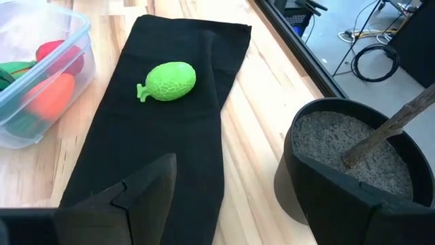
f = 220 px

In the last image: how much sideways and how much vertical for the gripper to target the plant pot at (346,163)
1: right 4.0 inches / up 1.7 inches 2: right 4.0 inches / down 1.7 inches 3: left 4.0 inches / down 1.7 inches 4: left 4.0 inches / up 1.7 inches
2

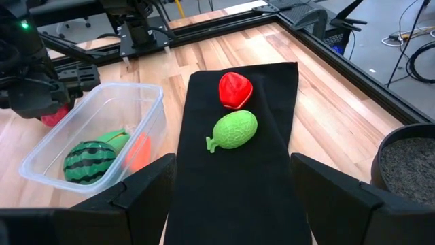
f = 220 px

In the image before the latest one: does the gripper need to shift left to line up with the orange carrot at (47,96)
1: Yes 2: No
1

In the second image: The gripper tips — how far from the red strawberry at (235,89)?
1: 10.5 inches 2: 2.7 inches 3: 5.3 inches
1

